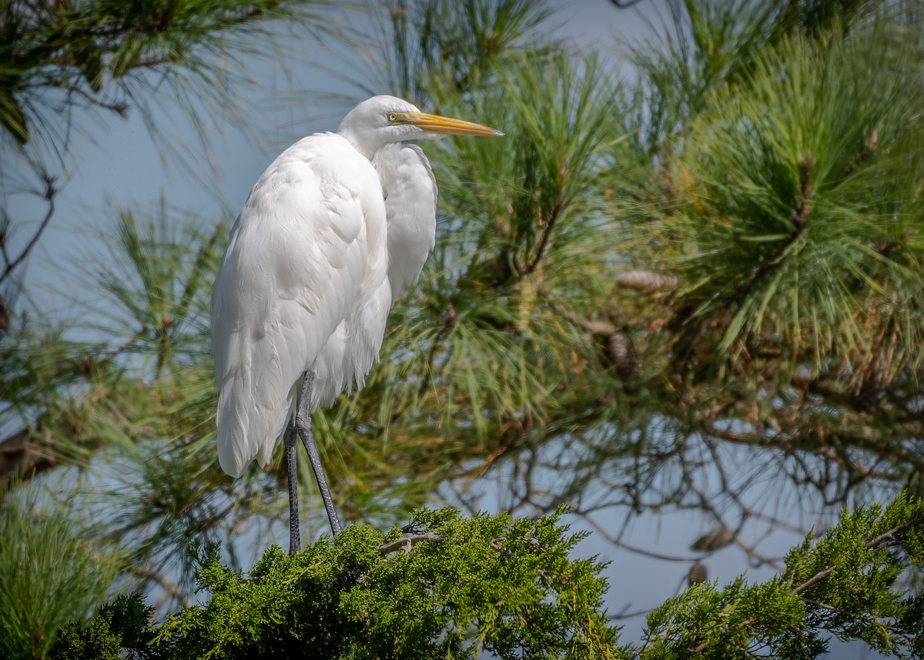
Question: Guess how far the white bird is from the lens. [feet] Round it.
Answer: 5 ft

